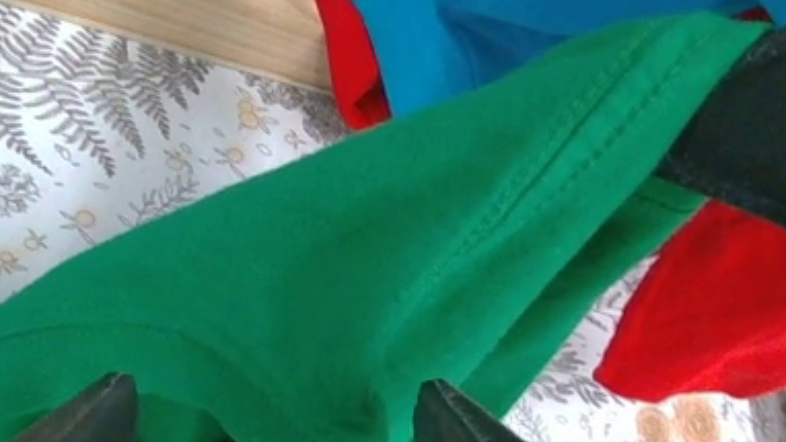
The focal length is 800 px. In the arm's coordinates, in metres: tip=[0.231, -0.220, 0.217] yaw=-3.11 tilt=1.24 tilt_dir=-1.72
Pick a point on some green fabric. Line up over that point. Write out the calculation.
Green fabric: pixel (278, 317)
Where the gripper would land: (246, 411)
Offset right in the picture ≈ 0.003 m
Offset up in the picture ≈ 0.017 m
Picture right, in the arm's axes = (cos(yaw), sin(yaw)) = (cos(-3.11), sin(-3.11)) = (-1.000, -0.032)
Picture up, in the arm's axes = (-sin(yaw), cos(yaw)) = (0.032, -1.000)
Move = offset right × picture right + offset up × picture up = 0.003 × (-1.000, -0.032) + 0.017 × (0.032, -1.000) = (-0.002, -0.017) m
Target = tip + move = (0.231, -0.220) + (-0.002, -0.017) = (0.229, -0.237) m
Length of the move = √((-0.002)² + (-0.017)²) = 0.017 m
Lined up to begin with (within 0.02 m)? 0.017 < 0.02, so yes
